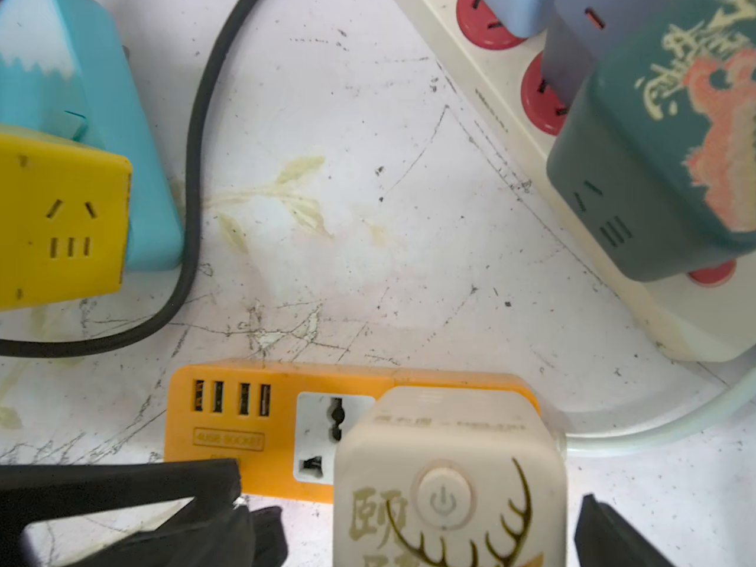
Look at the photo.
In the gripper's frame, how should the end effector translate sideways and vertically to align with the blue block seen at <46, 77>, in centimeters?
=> To center the blue block seen at <46, 77> on the tool axis, the gripper moves 17.2 cm to the left and 9.3 cm up.
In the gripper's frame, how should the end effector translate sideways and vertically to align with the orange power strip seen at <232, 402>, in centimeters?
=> It's 7.8 cm to the left and 2.5 cm down in the gripper's frame.
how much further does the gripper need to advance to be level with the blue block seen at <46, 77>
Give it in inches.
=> 5.8 in ahead.
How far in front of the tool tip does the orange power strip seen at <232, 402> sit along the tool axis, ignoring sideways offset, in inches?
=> About 2.8 in along the axis.
